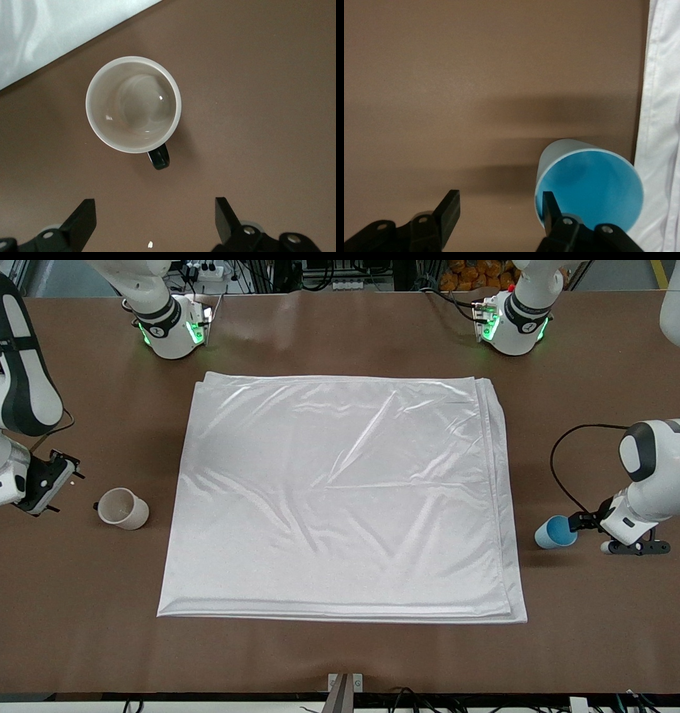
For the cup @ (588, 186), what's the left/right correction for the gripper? Right: 3.4in
